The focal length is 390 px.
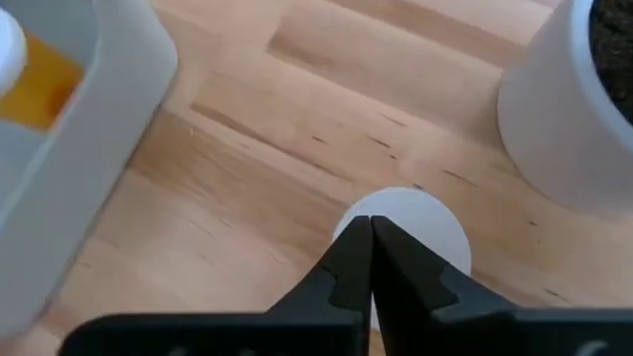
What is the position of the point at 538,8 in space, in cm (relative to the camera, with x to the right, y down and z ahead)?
(12.1, -9.2, 19.8)

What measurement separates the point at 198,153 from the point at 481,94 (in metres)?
0.152

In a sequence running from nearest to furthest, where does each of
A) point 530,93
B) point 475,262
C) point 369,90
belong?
point 530,93
point 475,262
point 369,90

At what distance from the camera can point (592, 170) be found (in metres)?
0.139

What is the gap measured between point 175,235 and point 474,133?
0.529 feet

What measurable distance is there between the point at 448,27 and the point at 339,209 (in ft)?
0.377

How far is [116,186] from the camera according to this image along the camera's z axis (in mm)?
210

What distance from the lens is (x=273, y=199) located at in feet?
0.649

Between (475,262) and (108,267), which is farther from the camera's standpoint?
(108,267)

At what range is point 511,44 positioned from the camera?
7.73 inches

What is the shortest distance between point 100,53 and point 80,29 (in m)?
0.094

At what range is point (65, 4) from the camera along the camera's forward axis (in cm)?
23.0

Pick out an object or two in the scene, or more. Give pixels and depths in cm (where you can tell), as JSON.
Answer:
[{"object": "white plant pot", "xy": [615, 94], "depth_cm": 12.6}, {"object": "white round cap", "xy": [425, 230]}, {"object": "single bottle", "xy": [4, 64], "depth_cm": 15.3}]

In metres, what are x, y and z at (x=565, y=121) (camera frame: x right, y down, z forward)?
(0.093, -0.021, 0.136)

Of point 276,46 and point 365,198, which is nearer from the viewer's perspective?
point 365,198

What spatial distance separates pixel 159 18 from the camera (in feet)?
0.743

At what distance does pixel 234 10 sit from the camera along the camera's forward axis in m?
0.221

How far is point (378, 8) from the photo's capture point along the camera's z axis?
210 millimetres
